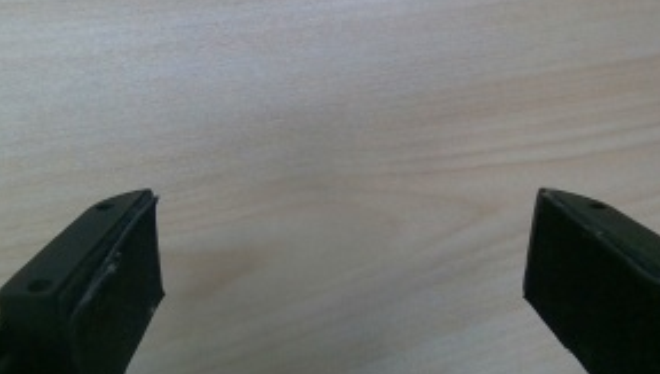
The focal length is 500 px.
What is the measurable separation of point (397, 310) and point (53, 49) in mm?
121

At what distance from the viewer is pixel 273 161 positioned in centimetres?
14.0

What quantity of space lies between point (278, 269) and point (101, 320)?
73mm

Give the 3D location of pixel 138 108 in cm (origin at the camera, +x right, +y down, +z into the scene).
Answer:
(-5.2, -2.1, 13.1)

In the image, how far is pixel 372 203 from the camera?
147mm

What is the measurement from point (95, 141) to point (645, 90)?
17.2 centimetres

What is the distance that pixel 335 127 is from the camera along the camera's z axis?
14.5 cm

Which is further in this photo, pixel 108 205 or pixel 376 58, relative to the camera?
pixel 376 58

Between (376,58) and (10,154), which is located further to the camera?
(376,58)

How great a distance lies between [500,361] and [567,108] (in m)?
0.082

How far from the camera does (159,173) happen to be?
133mm

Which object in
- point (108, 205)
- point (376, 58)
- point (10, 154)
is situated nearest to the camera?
point (108, 205)

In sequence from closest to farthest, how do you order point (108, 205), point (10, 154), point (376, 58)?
point (108, 205) → point (10, 154) → point (376, 58)

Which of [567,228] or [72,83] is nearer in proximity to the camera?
[567,228]

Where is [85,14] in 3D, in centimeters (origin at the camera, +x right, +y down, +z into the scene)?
(-6.5, -4.6, 12.8)

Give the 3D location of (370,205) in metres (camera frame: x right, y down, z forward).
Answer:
(0.011, 0.005, 0.147)

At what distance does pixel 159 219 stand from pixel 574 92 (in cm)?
13.4

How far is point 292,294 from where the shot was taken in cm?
14.1

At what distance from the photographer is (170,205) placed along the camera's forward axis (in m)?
0.133

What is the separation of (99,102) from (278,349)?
84mm

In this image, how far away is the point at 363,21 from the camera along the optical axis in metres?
0.146

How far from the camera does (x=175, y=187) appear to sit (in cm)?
13.4

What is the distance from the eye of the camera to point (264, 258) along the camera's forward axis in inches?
5.49
